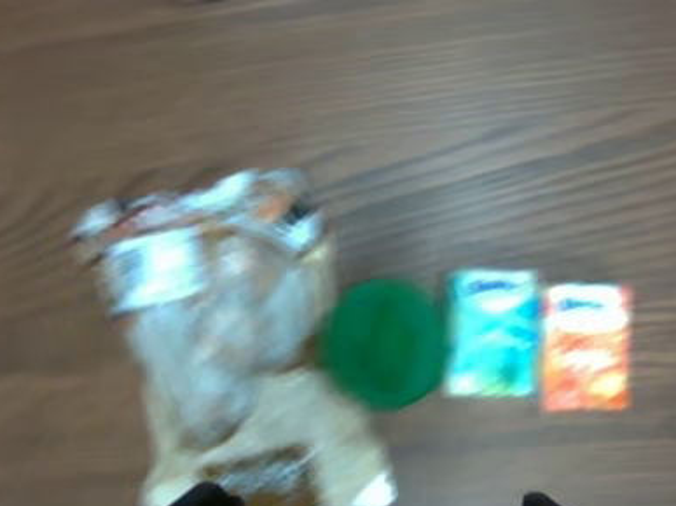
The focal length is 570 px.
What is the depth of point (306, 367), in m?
0.364
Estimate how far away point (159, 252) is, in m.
0.335
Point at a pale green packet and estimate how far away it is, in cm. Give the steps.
Pixel: (493, 295)
Edges: (491, 394), (495, 271)
Size in the image = √((495 - 491)² + (394 - 271)²) = 123 px
Physical size ≈ 7.3 cm
Depth = focal length × physical size / size in the image = 570 × 7.3 / 123 = 33.8 cm
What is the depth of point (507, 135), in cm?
35.0
